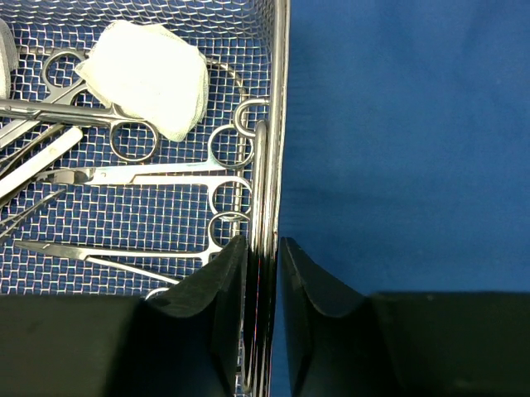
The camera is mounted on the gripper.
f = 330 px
The blue cloth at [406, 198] lies roughly 10 cm from the fingertips.
